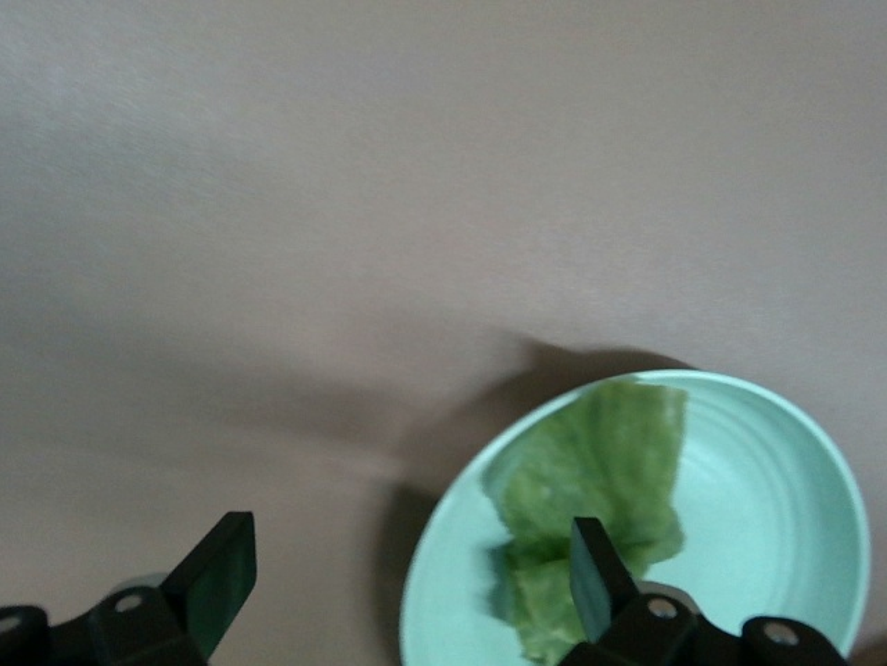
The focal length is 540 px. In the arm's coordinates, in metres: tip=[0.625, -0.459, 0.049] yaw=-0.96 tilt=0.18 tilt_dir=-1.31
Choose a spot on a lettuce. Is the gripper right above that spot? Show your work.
Lettuce: at (600, 471)
Where the gripper would land: (400, 477)
Offset right in the picture ~ 0.068 m
Offset up in the picture ~ 0.011 m
Picture right, in the arm's axes = (cos(yaw), sin(yaw)) = (cos(-0.96), sin(-0.96)) = (0.574, -0.819)
Picture up, in the arm's axes = (-sin(yaw), cos(yaw)) = (0.819, 0.574)
Move = offset right * picture right + offset up * picture up = 0.068 * (0.574, -0.819) + 0.011 * (0.819, 0.574) = (0.048, -0.049) m
Target = tip + move = (0.625, -0.459) + (0.048, -0.049) = (0.673, -0.508) m
Distance to move = sqrt(0.048**2 + (-0.049)**2) = 0.069 m
Lined up (within 0.02 m)? 0.069 >= 0.02, so no
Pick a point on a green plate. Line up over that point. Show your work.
Green plate: at (776, 471)
Where the gripper would land: (400, 477)
Offset right in the picture ~ 0.159 m
Offset up in the picture ~ -0.006 m
Picture right, in the arm's axes = (cos(yaw), sin(yaw)) = (cos(-0.96), sin(-0.96)) = (0.574, -0.819)
Picture up, in the arm's axes = (-sin(yaw), cos(yaw)) = (0.819, 0.574)
Move = offset right * picture right + offset up * picture up = 0.159 * (0.574, -0.819) + (-0.006) * (0.819, 0.574) = (0.086, -0.134) m
Target = tip + move = (0.625, -0.459) + (0.086, -0.134) = (0.711, -0.593) m
Distance to move = sqrt(0.086**2 + (-0.134)**2) = 0.159 m
Lined up to begin with (within 0.02 m)? 0.159 >= 0.02, so no
